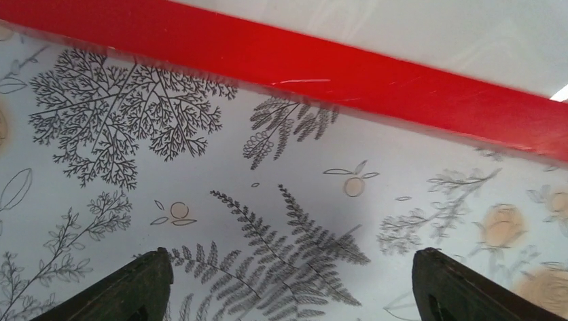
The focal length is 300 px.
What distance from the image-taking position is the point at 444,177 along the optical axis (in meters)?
0.12

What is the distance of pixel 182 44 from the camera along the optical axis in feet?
0.38

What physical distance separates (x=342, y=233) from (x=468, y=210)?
0.176 feet

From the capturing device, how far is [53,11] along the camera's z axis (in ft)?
0.38

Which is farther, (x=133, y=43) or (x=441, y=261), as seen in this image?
(x=133, y=43)

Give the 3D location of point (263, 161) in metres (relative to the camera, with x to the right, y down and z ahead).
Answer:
(-0.008, 0.000, 0.120)

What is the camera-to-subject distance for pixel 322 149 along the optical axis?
0.12 m

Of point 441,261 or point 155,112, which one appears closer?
point 441,261

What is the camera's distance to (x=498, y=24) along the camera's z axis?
0.383 ft

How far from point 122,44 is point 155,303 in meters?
0.10

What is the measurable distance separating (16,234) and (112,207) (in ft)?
0.14

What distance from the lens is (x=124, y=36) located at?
11.6 centimetres

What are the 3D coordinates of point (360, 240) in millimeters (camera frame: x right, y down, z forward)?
(32, 33, 122)

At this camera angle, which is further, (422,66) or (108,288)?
(422,66)

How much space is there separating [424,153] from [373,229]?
3.8 cm

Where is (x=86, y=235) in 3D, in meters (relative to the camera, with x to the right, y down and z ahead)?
(-0.082, 0.031, 0.121)

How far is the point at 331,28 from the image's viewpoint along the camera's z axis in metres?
0.12

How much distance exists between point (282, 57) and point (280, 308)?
0.10 m

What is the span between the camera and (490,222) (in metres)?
0.12

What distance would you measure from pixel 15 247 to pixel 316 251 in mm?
125

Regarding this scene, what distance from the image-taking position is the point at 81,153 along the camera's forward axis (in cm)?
11.9
